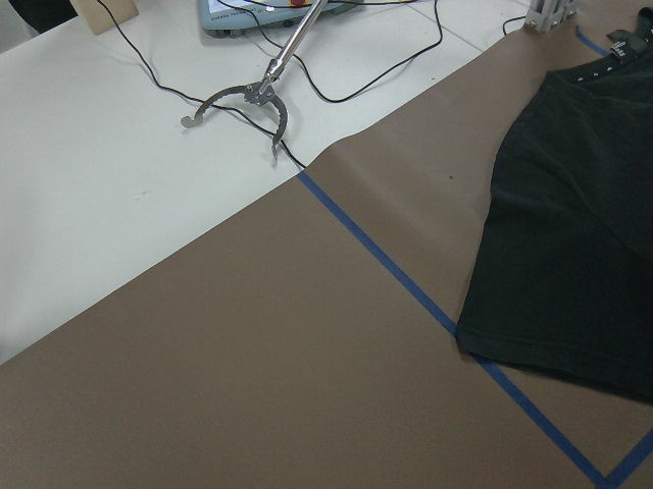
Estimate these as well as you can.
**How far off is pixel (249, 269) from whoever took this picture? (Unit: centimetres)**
Around 48 centimetres.

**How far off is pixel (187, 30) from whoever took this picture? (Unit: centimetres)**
Around 86 centimetres.

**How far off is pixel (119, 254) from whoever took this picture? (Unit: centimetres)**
Around 62 centimetres.

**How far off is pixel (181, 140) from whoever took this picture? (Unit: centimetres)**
Around 72 centimetres.

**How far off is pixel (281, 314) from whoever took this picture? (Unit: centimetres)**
Around 45 centimetres.

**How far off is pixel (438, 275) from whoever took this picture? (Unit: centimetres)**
Around 45 centimetres.

